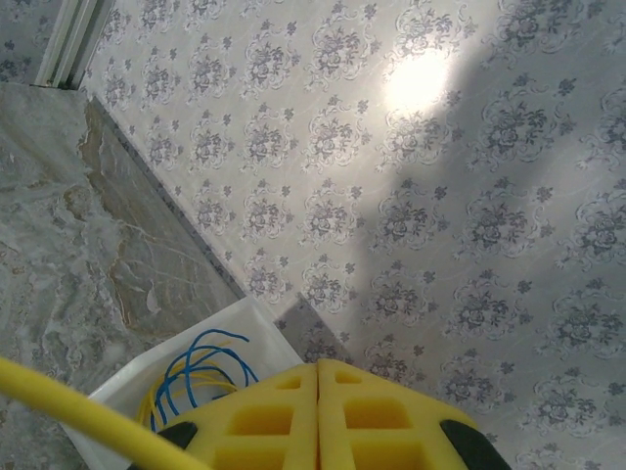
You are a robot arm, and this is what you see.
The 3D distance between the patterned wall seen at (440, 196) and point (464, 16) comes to 15.8 centimeters.
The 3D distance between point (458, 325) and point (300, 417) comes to 36.3 centimeters.
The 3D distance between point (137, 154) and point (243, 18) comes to 24.5 centimeters.
